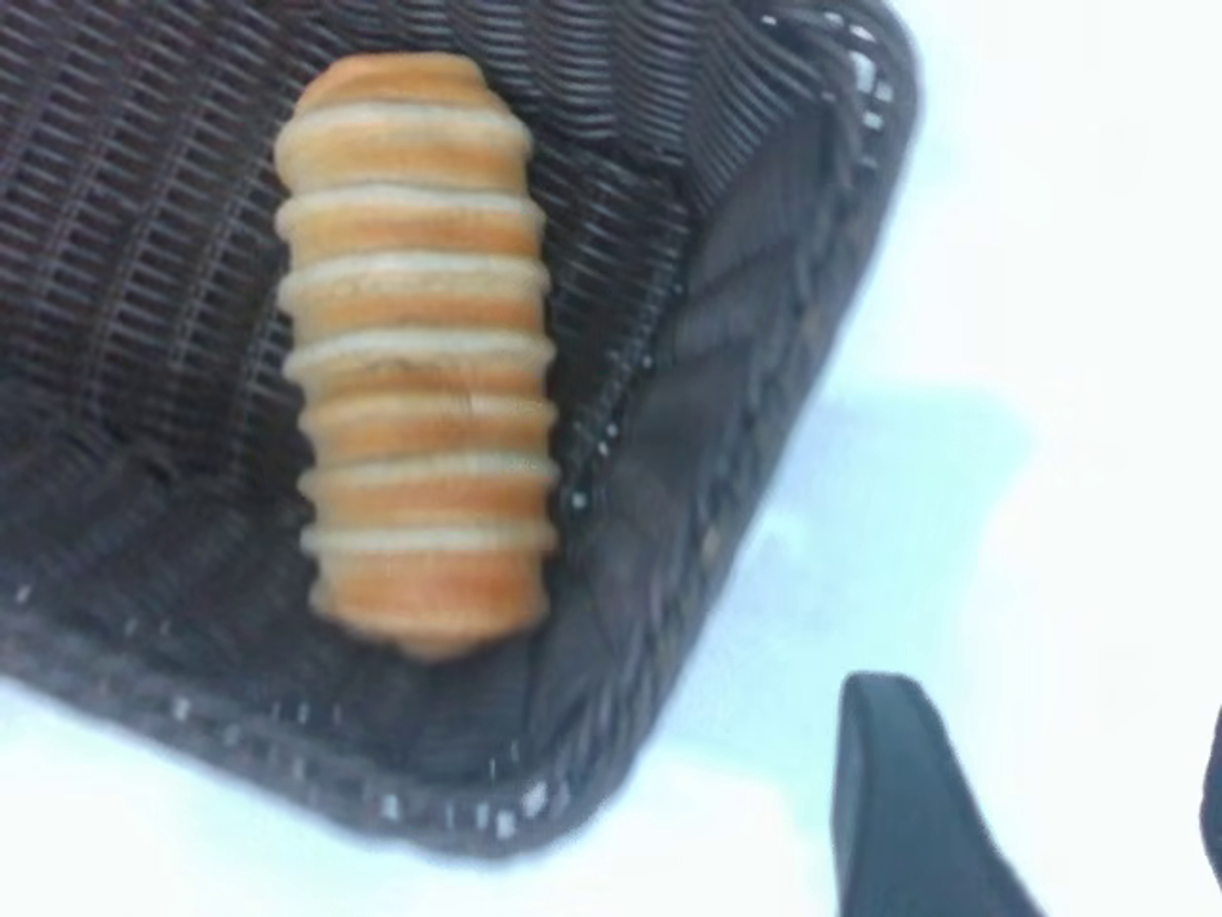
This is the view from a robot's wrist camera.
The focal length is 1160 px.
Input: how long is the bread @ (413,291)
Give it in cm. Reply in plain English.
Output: My estimate is 15.1 centimeters.
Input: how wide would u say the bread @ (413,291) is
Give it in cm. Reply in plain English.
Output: Approximately 6.5 centimeters.
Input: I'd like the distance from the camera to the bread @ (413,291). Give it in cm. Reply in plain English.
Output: I'd say 27.3 centimeters.
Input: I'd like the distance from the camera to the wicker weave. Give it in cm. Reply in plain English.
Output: It's 28.9 centimeters away.
